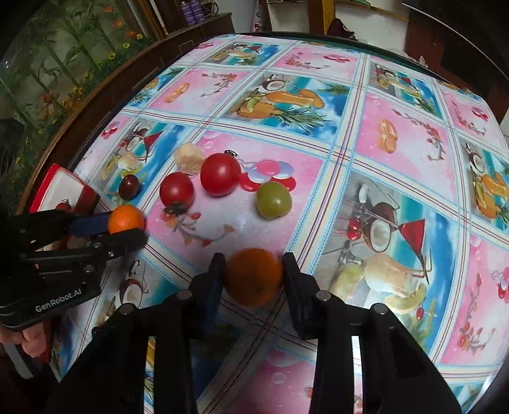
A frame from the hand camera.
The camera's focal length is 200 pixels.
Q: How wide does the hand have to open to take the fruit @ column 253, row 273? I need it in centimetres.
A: 3.2 cm
